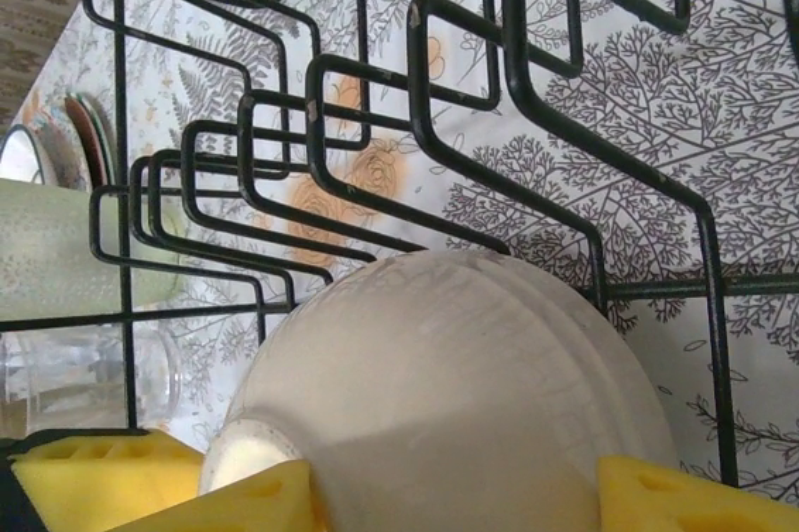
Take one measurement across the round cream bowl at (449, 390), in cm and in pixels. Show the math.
True size ≈ 9.0 cm
Edges: (220, 433), (668, 433)
Size in the image = 668 - 220 = 448 px
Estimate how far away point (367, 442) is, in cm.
9.3
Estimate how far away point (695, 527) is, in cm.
7.0
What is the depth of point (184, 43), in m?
0.326
